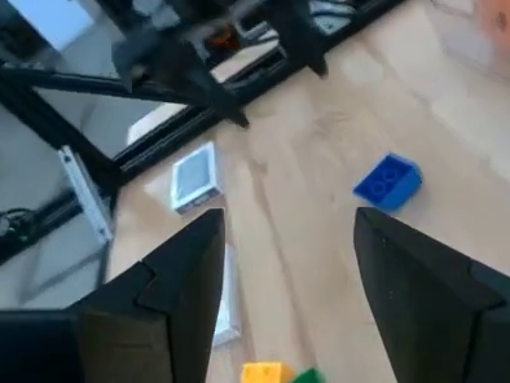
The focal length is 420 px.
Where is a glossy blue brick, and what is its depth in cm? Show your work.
Pixel: (391, 184)
Endpoints: (375, 168), (406, 199)
Apparent size = √((406 − 375)² + (199 − 168)²) = 44 px
True size ≈ 3.7 cm
Depth = focal length × true size ÷ apparent size = 420 × 3.7 ÷ 44 = 35.3 cm
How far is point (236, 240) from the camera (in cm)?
43.2
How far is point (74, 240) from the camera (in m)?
0.63
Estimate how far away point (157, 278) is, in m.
0.07
